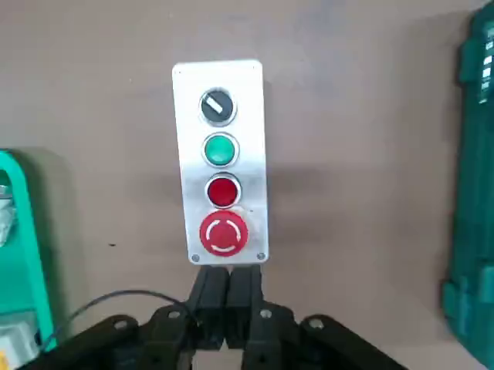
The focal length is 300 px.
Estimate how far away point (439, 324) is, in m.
0.35
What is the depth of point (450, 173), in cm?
31.1
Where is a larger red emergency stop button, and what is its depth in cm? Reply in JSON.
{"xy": [224, 231], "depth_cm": 23.6}
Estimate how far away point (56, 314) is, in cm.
35.4
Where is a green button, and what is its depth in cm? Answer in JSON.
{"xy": [220, 148], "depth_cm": 23.3}
